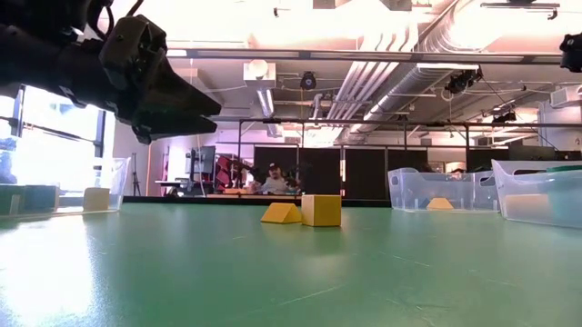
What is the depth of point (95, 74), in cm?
28.7
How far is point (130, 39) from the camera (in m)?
0.239
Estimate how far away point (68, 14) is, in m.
0.287
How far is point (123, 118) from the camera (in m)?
0.323
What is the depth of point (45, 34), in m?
0.286
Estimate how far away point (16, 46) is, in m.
0.272
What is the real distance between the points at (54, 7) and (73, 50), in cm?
3.9
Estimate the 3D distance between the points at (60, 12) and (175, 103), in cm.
13.5
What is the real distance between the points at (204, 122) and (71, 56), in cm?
14.0
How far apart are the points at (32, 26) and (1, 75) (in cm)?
6.0
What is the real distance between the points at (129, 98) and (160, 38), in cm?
8.8
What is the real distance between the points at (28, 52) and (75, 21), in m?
0.052
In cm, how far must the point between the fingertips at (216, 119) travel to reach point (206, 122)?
2.6
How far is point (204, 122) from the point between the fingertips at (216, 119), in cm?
2.7
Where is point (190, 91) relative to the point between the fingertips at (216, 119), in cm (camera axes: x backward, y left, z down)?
3.9, 1.7, -2.3
